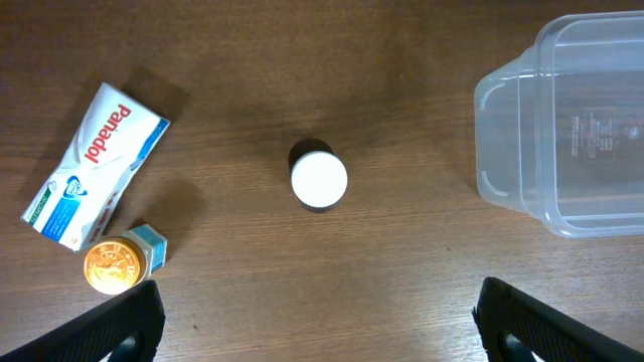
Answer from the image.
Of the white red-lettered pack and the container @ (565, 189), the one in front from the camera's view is the white red-lettered pack.
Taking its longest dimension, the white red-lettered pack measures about 12.0 centimetres.
